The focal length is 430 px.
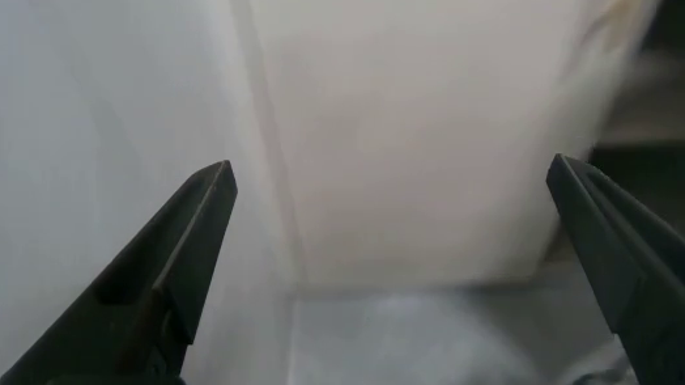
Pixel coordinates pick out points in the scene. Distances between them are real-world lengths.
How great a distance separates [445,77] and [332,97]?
12.1cm

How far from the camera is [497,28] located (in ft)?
1.304

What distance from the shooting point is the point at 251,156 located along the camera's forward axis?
503 millimetres

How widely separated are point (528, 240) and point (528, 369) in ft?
0.803

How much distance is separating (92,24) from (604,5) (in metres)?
0.419

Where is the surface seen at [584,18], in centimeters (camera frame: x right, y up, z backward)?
(23.5, 16.8, -39.3)

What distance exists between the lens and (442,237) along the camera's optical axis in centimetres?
64.2

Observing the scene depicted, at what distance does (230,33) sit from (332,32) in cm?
9.4

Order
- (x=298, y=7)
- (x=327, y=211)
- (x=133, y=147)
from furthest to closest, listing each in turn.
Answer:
(x=327, y=211)
(x=298, y=7)
(x=133, y=147)

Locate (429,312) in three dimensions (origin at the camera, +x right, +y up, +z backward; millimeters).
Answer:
(169, -230, -806)

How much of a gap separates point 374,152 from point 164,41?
0.958ft

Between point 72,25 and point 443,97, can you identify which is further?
point 443,97

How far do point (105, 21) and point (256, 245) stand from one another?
372 mm

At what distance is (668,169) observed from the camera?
55.7 centimetres

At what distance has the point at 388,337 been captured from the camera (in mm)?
777

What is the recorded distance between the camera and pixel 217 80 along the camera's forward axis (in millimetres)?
376

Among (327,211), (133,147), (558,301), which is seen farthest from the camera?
(558,301)

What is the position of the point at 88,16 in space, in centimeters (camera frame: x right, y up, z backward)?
(-11.9, 8.3, -20.3)

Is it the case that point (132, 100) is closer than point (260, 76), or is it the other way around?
point (132, 100)

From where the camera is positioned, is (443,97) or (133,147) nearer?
(133,147)

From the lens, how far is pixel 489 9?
384 millimetres

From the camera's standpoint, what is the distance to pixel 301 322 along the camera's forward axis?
2.643 ft

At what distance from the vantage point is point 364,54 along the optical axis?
0.416 meters
